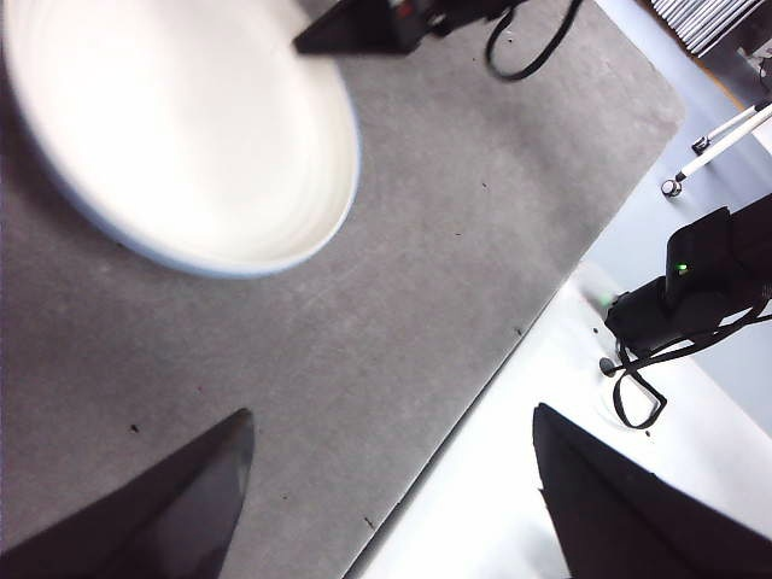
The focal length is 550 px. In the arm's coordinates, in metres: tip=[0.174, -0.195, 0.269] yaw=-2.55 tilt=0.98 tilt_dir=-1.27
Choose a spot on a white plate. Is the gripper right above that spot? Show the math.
White plate: at (202, 141)
Going straight down, the gripper lands at: (225, 554)
Error right in the picture ≈ -0.063 m
Error up in the picture ≈ 0.222 m
Picture right, in the arm's axes = (cos(yaw), sin(yaw)) = (cos(-2.55), sin(-2.55)) = (-0.830, -0.558)
Picture up, in the arm's axes = (-sin(yaw), cos(yaw)) = (0.558, -0.830)
Move = error right × picture right + error up × picture up = -0.063 × (-0.830, -0.558) + 0.222 × (0.558, -0.830) = (0.176, -0.149) m
New position = tip + move = (0.174, -0.195) + (0.176, -0.149) = (0.350, -0.344) m
Distance to move = √(0.176² + (-0.149)²) = 0.231 m
Lined up (within 0.02 m)? 0.231 ≥ 0.02, so no
